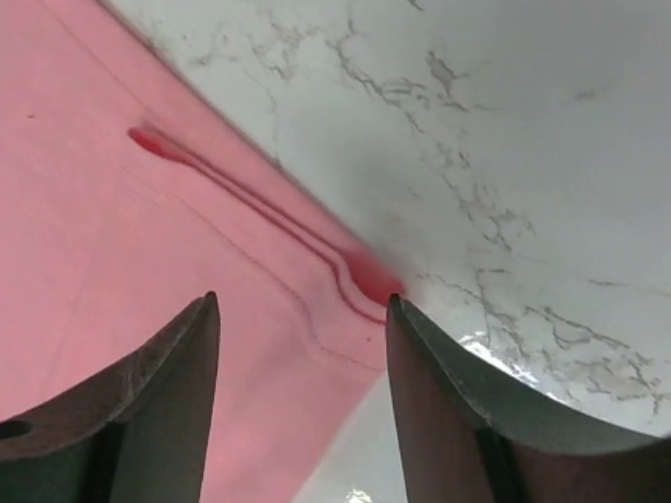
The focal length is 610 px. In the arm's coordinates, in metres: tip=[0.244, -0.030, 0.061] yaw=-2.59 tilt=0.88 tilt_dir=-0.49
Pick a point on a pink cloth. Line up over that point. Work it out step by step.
Pink cloth: pixel (7, 242)
Where the gripper would land: (385, 274)
Offset right in the image ≈ -0.190 m
Offset up in the image ≈ -0.005 m (measured in the arm's xy plane; from this camera angle, the point appears above the landing spot)
Image right, in the arm's axes = (cos(yaw), sin(yaw)) = (cos(-2.59), sin(-2.59)) = (-0.852, -0.524)
Image up, in the arm's axes = (-sin(yaw), cos(yaw)) = (0.524, -0.852)
Move = offset right × image right + offset up × image up = -0.190 × (-0.852, -0.524) + (-0.005) × (0.524, -0.852) = (0.159, 0.104) m
Target = tip + move = (0.244, -0.030) + (0.159, 0.104) = (0.403, 0.074) m
Distance to move = √(0.159² + 0.104²) = 0.190 m
Lined up before moving (within 0.02 m)? 0.190 ≥ 0.02, so no
